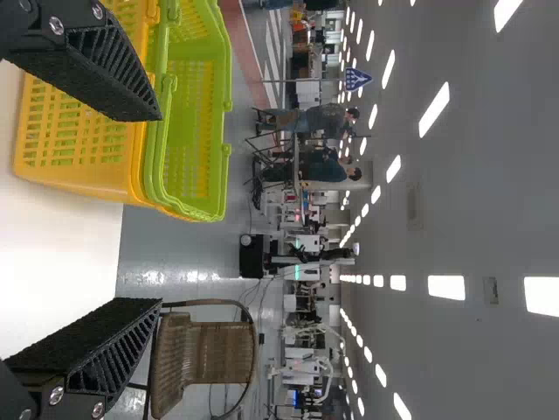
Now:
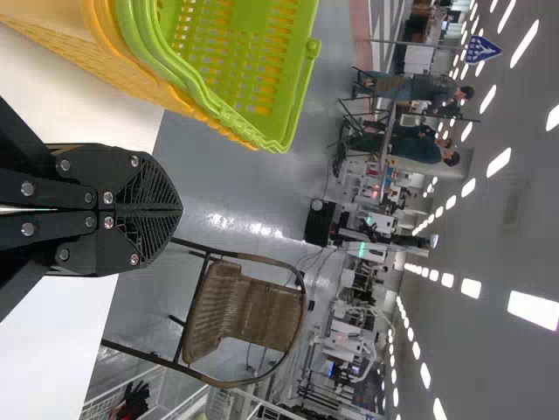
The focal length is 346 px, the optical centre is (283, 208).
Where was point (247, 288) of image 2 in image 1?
[199, 333]
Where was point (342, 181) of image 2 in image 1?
[265, 212]
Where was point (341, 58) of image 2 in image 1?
[240, 102]
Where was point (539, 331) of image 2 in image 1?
[456, 305]
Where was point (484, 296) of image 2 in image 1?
[409, 286]
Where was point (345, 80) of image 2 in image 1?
[247, 121]
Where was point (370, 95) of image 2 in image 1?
[273, 131]
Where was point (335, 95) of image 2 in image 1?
[241, 136]
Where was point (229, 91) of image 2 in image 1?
[175, 186]
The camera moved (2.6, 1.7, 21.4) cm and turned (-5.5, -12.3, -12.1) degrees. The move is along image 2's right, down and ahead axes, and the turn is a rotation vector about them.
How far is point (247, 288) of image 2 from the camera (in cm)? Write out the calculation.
Same point in image 1: (199, 333)
Lens distortion: small
With the camera's turn undone = (199, 333) rotated by (5.5, 12.3, 12.1) degrees = (256, 282)
Parallax in x = 256 - 247 = 9 px, too small to triangulate
Depth by eye ≈ 173.1 cm
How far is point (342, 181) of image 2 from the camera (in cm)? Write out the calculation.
Same point in image 1: (265, 212)
Lens distortion: small
With the camera's turn undone = (265, 212) rotated by (5.5, 12.3, 12.1) degrees = (342, 183)
Parallax in y = 183 - 181 = 2 px, too small to triangulate
Depth by eye ≈ 613.3 cm
